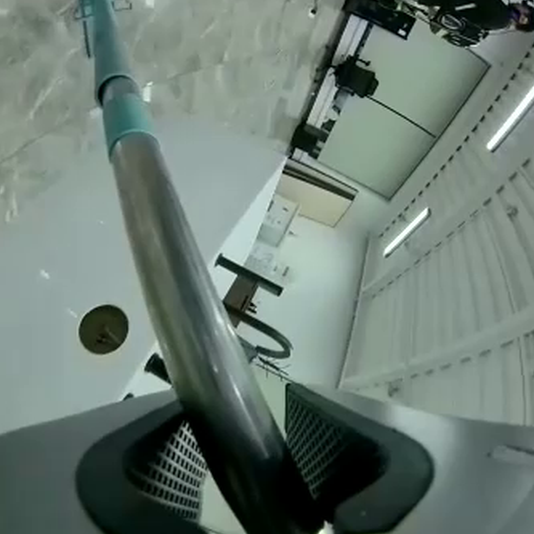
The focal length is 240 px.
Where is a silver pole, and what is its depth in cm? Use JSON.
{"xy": [238, 433], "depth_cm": 8.1}
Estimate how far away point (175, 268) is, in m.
0.097
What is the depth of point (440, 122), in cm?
353.4
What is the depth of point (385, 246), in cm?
504.4
